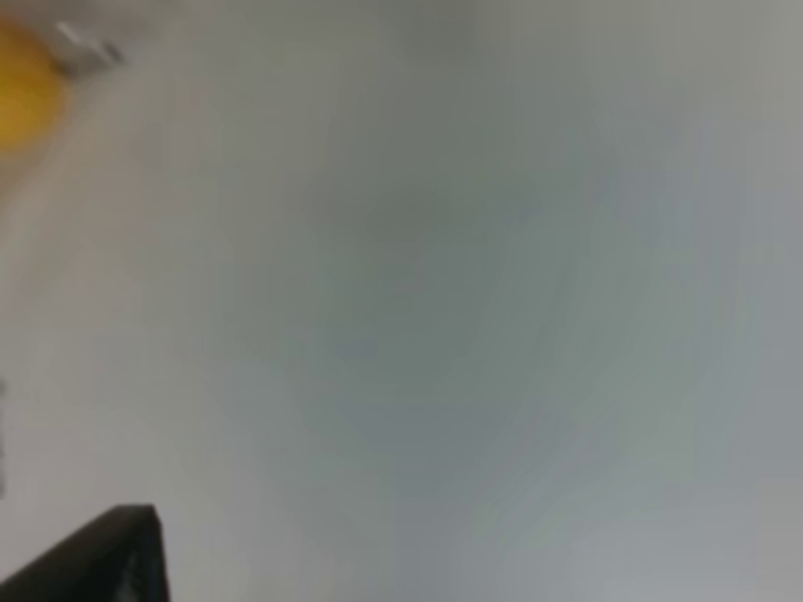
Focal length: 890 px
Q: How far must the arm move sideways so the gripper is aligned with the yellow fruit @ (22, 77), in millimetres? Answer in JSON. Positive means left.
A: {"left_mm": 134}
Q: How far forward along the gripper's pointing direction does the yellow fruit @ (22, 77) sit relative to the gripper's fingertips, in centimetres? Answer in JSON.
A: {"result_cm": 17.3}
